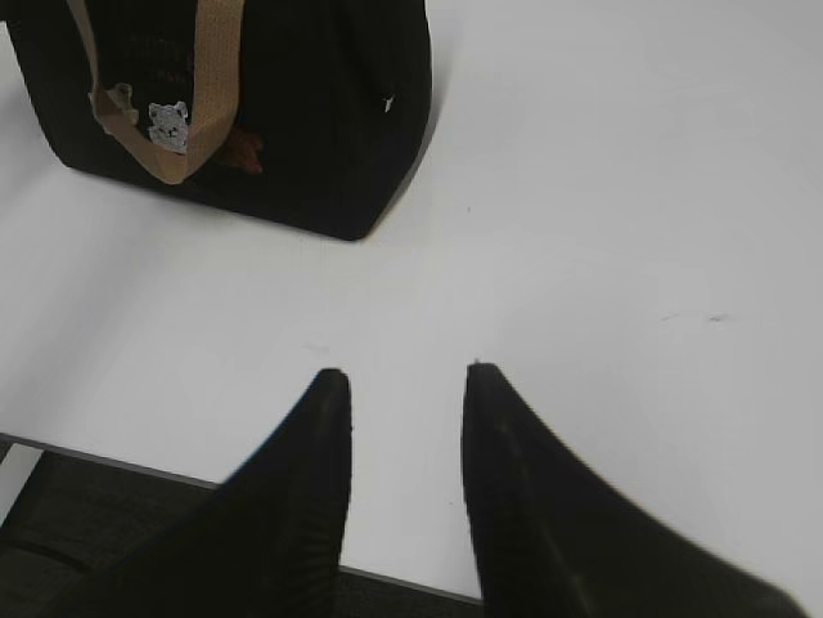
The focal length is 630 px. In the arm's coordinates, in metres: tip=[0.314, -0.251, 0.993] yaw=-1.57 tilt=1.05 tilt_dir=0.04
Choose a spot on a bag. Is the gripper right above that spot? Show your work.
Bag: pixel (323, 116)
Where the gripper would land: (435, 611)
Error right in the picture ≈ -0.050 m
Error up in the picture ≈ 0.233 m
Picture right, in the arm's axes = (cos(yaw), sin(yaw)) = (cos(-1.57), sin(-1.57)) = (0.001, -1.000)
Picture up, in the arm's axes = (-sin(yaw), cos(yaw)) = (1.000, 0.001)
Move = error right × picture right + error up × picture up = -0.050 × (0.001, -1.000) + 0.233 × (1.000, 0.001) = (0.233, 0.050) m
New position = tip + move = (0.314, -0.251) + (0.233, 0.050) = (0.547, -0.201) m
Distance to move = √(0.233² + 0.050²) = 0.238 m
Lined up (within 0.02 m)? 0.238 ≥ 0.02, so no
